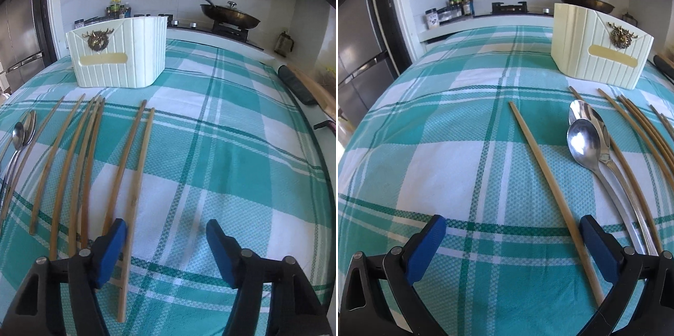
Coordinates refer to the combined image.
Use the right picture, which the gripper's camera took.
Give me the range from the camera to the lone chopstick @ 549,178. The depth is 0.13 metres.
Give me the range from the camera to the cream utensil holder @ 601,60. The depth is 0.17 metres.
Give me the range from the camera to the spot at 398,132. The depth is 0.17 metres.
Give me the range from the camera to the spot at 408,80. The depth is 0.26 metres.
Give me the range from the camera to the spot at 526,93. The depth is 0.19 metres.
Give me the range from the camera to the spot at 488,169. The depth is 0.14 metres.
